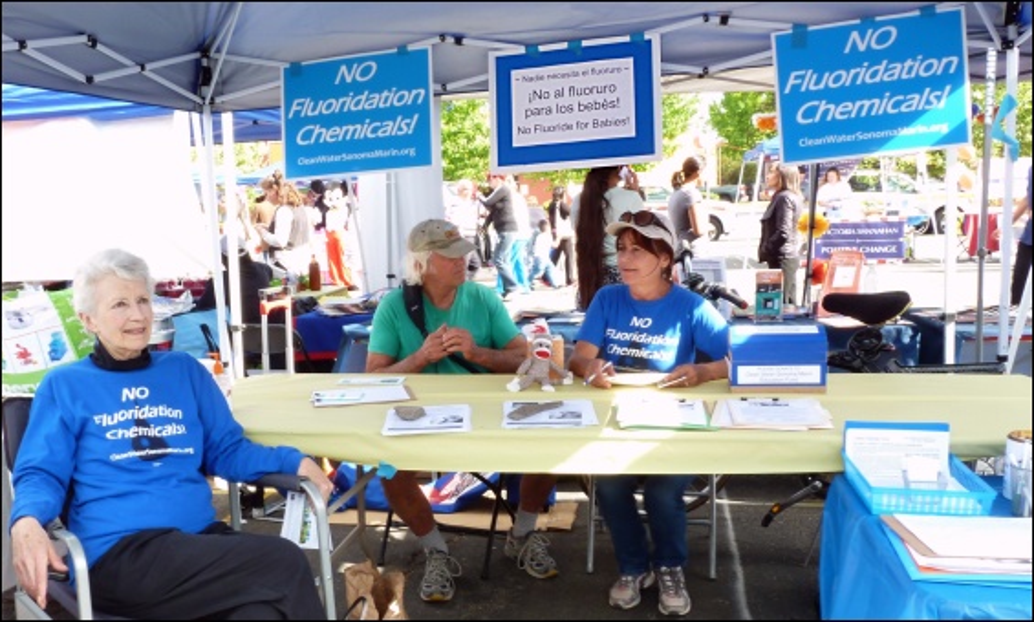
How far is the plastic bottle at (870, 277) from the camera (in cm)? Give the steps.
Edge pixels: (870, 263), (870, 292)
True span ≈ 25.0 cm
Apparent span = 292 - 263 = 29 px
Focal length ≈ 900 px
Depth = focal length * true span / apparent span = 900 * 25.0 / 29 = 775.9 cm
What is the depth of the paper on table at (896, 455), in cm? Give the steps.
Edge pixels: (843, 452), (949, 454)
True span ≈ 25.6 cm
Apparent span = sqrt((949 - 843)^2 + (454 - 452)^2) = 106 px
Depth = focal length * true span / apparent span = 900 * 25.6 / 106 = 217.4 cm
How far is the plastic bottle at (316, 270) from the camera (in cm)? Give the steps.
Edge pixels: (313, 254), (314, 291)
True span ≈ 28.9 cm
Apparent span = sqrt((314 - 313)^2 + (291 - 254)^2) = 37 px
Depth = focal length * true span / apparent span = 900 * 28.9 / 37 = 703.0 cm
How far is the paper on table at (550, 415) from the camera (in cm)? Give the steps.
Edge pixels: (502, 415), (596, 413)
True span ≈ 26.6 cm
Apparent span = sqrt((596 - 502)^2 + (415 - 413)^2) = 94 px
Depth = focal length * true span / apparent span = 900 * 26.6 / 94 = 254.7 cm
